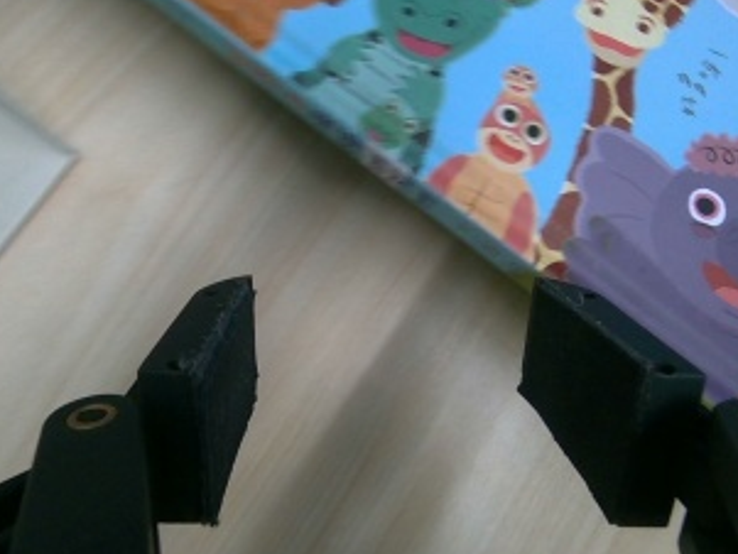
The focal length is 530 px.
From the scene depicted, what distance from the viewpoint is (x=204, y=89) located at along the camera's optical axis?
0.510ft

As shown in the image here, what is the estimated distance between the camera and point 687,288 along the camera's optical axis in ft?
0.385

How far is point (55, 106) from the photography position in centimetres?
14.9

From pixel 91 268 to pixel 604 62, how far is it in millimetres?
140

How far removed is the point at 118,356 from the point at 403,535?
0.285 ft

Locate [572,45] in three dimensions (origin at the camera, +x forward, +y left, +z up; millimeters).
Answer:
(129, -48, 55)

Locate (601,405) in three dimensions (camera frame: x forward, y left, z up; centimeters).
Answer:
(7.9, -3.4, -1.9)

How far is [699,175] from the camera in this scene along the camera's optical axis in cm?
12.4

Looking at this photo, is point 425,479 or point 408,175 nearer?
point 408,175

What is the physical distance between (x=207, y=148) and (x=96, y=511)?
0.392 feet

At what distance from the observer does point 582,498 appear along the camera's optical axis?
142 mm

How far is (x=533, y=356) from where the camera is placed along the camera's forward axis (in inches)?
3.81

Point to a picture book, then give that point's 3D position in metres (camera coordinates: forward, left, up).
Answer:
[621, 123], at (0.125, -0.058, 0.035)

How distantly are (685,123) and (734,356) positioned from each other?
0.054 m

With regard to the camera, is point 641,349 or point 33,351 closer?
point 641,349

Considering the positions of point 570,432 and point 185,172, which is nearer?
point 570,432

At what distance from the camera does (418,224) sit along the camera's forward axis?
154 millimetres

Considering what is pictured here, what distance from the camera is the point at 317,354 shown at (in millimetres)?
142
